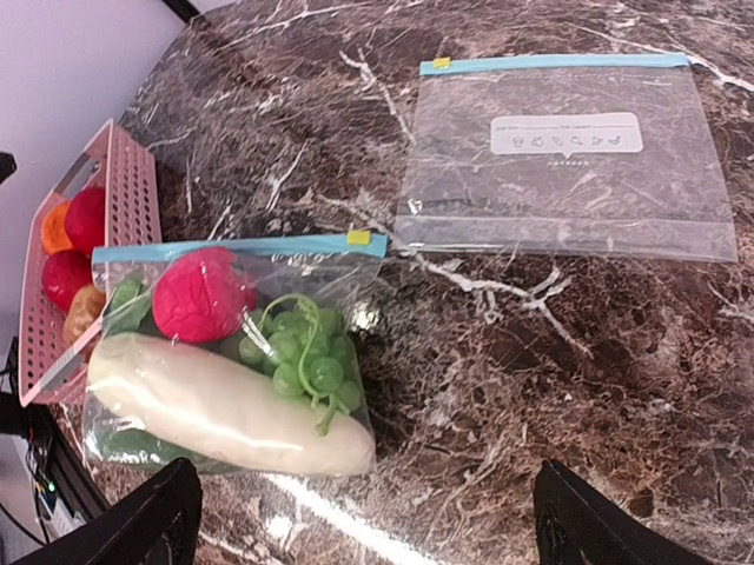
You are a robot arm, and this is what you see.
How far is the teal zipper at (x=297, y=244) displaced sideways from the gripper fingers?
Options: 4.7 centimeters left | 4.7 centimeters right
4.7 centimeters left
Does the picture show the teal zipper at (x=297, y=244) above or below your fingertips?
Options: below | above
above
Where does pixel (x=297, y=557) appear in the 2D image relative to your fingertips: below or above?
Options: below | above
below
